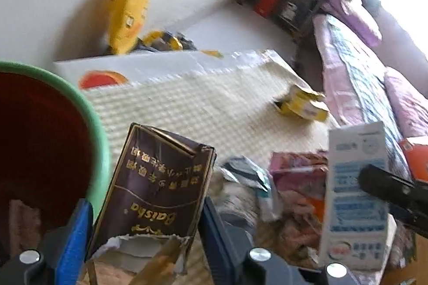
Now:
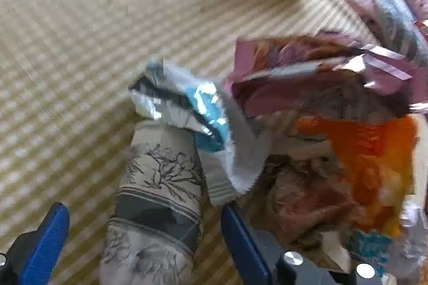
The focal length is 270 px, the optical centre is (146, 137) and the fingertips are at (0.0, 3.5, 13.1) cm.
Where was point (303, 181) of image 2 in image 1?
[298, 227]
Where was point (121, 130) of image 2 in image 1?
[213, 187]
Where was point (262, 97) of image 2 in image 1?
[284, 181]
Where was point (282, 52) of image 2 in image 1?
[296, 160]
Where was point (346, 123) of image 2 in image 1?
[324, 201]
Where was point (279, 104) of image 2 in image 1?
[291, 186]
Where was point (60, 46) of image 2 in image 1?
[179, 132]
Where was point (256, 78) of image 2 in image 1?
[282, 171]
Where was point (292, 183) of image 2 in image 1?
[293, 226]
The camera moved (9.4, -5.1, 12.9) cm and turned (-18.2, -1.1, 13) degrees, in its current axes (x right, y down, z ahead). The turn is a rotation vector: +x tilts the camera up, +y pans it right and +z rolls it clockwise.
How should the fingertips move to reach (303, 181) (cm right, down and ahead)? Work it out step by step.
In image 1: (298, 227)
Lens distortion: too large to triangulate
Estimated depth ~ 13.6 cm
Right of the camera ~ 9.2 cm
Down from the camera ~ 2.5 cm
Offset = (right, down, depth) - fingertips = (9.2, 2.5, 13.6) - (0.0, 3.5, 13.1) = (9.2, -1.0, 0.5) cm
Between the fingers? no
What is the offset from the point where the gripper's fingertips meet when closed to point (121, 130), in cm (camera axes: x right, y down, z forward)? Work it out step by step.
In image 1: (213, 187)
Lens distortion: small
With the camera's turn undone = (213, 187) rotated by (18.2, 1.1, -13) degrees = (218, 84)
Shift in x = 218 - 121 = 97 px
Pixels from centre = 218 - 146 = 72 px
Depth = (focal length * move right - pixels from centre * move ahead) / shift = (270 * 9.4 - 72 * 12.9) / 97 = (2538 - 928.8) / 97 = 1609.2 / 97 = 16.6 cm
Right of the camera = (x - centre x) * depth / focal length = (121 - 146) * 16.6 / 270 = -1.5 cm
Down from the camera = (y - centre y) * depth / focal length = (130 - 137) * 16.6 / 270 = -0.4 cm
Offset = (right, down, depth) - fingertips = (-1.5, -0.4, 16.6) - (0.0, 3.5, 13.1) = (-1.5, -3.9, 3.5) cm
Between the fingers? no
